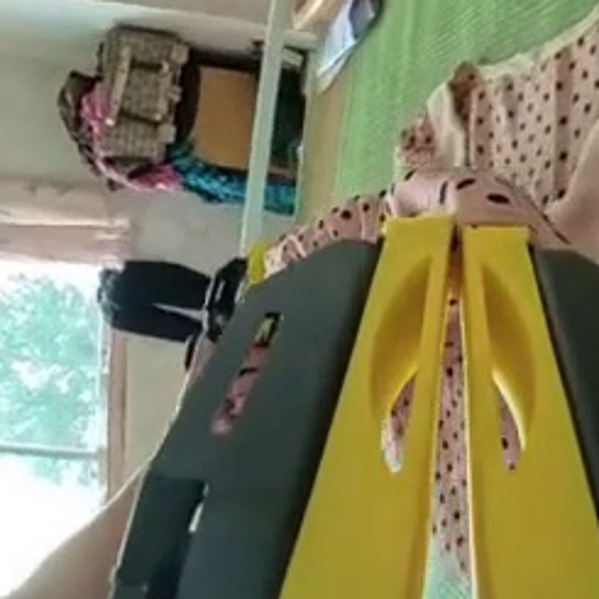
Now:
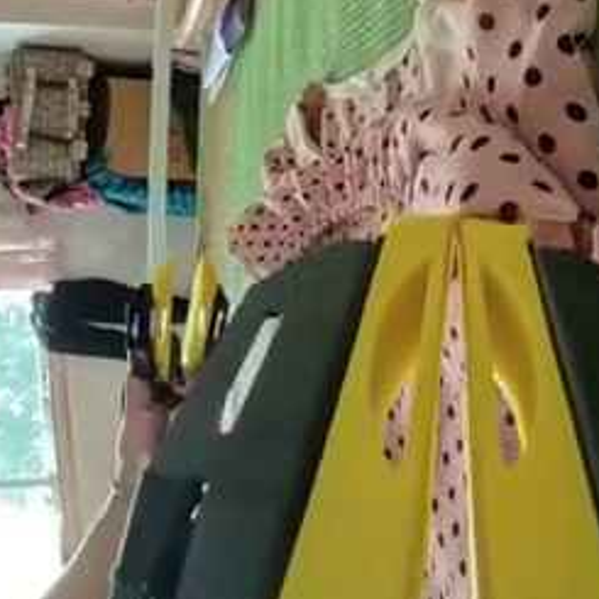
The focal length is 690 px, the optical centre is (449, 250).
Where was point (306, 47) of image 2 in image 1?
[454, 31]
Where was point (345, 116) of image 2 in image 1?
[500, 95]
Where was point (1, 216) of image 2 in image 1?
[79, 192]
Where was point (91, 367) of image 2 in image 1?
[153, 348]
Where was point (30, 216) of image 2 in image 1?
[110, 193]
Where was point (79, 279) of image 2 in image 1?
[150, 261]
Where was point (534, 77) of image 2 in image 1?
out of view
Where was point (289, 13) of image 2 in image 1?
out of view
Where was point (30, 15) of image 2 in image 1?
out of view
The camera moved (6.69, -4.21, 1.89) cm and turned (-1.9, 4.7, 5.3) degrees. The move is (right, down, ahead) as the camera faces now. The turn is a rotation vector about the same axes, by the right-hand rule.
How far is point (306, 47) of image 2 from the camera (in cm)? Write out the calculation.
In image 1: (454, 31)
Lens distortion: too large to triangulate
Estimated depth: about 65.3 cm
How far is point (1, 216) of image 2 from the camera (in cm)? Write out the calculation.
In image 1: (79, 192)
Lens distortion: too large to triangulate
Estimated depth: about 282.8 cm
